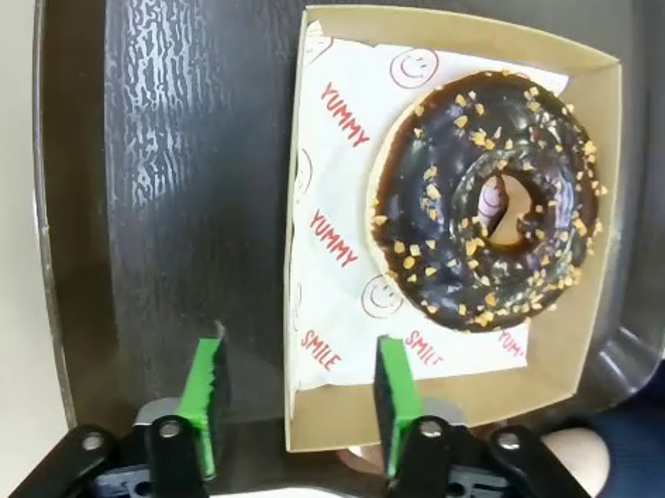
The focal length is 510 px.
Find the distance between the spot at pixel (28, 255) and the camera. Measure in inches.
around 13 in
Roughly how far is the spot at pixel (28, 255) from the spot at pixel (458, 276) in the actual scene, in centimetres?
around 32 cm
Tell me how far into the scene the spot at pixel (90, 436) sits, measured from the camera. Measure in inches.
around 4 in
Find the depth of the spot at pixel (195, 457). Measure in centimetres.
around 9 cm
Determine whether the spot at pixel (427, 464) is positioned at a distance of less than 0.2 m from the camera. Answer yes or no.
yes
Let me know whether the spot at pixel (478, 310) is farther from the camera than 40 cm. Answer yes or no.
no
